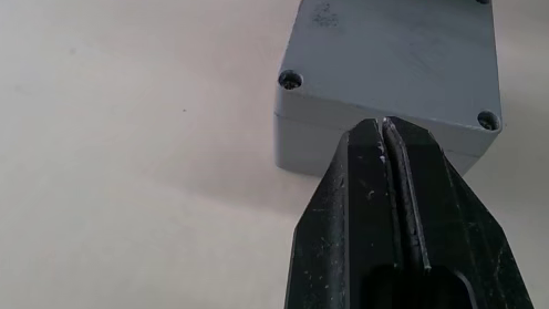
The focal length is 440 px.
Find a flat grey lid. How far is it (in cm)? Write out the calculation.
Location: (395, 55)
Opposite edges: (294, 24), (496, 63)
Apparent size = sqrt((496 - 294)^2 + (63 - 24)^2) = 206 px
True size ≈ 7.5 cm
Depth = focal length * true size / apparent size = 440 * 7.5 / 206 = 16.0 cm
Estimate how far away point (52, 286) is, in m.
0.147
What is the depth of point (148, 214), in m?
0.166
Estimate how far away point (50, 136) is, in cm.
17.8
